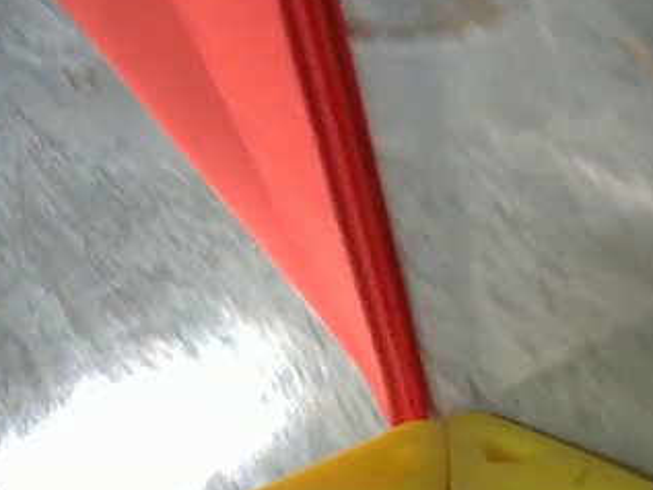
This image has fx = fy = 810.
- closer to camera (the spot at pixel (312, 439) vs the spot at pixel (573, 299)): spot at pixel (573, 299)
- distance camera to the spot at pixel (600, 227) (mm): 71
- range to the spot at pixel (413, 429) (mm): 89
